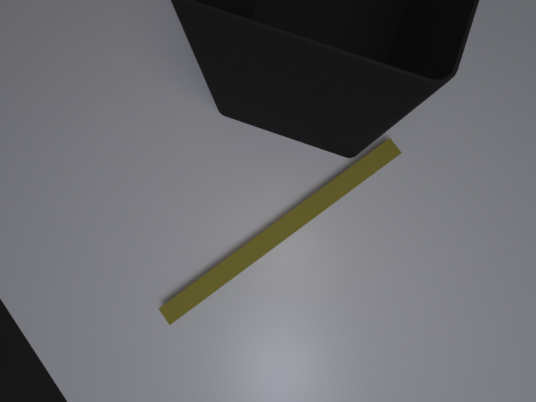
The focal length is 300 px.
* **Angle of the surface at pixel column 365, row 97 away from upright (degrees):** 0 degrees
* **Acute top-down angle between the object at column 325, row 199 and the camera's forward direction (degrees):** 54 degrees
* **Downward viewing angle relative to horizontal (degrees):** 85 degrees
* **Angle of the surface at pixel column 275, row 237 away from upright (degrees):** 90 degrees
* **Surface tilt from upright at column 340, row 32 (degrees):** 90 degrees
